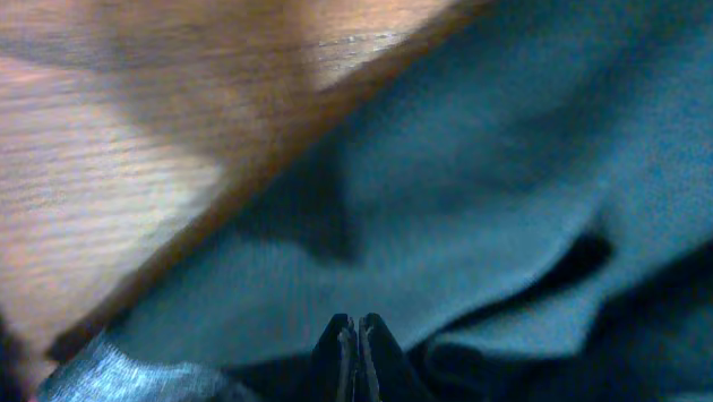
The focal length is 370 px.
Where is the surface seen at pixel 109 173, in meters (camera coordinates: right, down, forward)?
(-0.061, -0.007, 0.091)

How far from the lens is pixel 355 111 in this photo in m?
0.090

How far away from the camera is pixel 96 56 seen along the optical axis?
0.077 m

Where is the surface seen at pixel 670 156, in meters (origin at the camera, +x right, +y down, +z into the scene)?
(0.088, -0.012, 0.102)

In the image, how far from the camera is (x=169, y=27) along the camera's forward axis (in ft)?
0.249

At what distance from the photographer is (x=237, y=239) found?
3.91 inches

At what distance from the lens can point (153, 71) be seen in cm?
8.0

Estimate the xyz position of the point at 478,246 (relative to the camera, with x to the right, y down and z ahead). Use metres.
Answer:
(0.035, 0.013, 0.106)

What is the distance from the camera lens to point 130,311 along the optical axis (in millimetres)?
111

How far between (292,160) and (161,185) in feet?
0.113

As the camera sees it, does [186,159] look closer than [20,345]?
Yes

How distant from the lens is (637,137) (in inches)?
3.80

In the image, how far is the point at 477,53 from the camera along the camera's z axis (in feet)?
0.264

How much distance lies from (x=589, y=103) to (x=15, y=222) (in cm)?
14.9

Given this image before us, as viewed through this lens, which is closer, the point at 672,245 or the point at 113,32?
the point at 113,32

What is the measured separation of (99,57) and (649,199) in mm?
147

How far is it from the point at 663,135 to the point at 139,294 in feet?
0.516

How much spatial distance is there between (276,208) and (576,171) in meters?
0.080

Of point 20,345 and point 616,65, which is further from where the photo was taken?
point 20,345

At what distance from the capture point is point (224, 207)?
0.329ft

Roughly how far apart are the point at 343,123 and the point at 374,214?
24 mm
